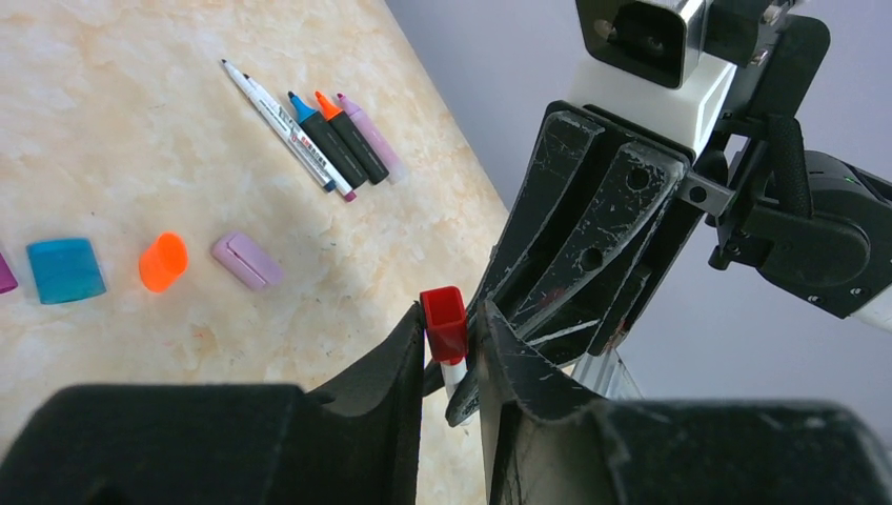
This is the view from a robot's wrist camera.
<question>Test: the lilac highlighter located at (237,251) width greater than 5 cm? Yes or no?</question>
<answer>no</answer>
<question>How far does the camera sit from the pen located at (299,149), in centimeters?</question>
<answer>Close to 38.1 cm.</answer>
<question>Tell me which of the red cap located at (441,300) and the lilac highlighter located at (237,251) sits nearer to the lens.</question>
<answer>I'd say the red cap.</answer>
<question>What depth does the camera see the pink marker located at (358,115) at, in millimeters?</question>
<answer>446 mm.</answer>
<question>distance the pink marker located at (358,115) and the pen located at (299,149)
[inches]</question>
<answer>3.5 in</answer>
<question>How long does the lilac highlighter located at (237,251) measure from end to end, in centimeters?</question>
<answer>Probably 4.5 cm.</answer>
